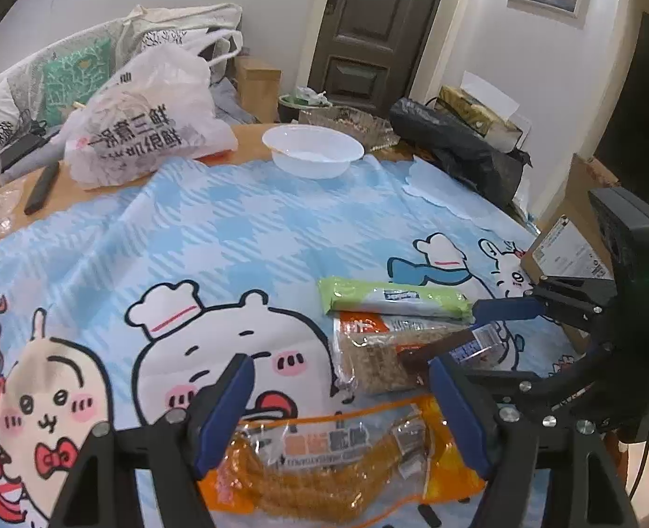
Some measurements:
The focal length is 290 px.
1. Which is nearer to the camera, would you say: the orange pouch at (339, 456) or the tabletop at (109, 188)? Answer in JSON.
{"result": "orange pouch"}
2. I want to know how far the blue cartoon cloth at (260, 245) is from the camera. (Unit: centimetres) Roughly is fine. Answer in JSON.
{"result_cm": 26}
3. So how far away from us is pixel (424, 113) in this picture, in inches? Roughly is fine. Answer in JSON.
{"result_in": 16}
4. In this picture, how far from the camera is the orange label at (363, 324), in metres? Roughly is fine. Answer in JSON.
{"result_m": 0.21}
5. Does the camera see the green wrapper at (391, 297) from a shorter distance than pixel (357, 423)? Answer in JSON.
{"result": false}
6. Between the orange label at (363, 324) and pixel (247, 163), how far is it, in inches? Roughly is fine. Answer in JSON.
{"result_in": 11}
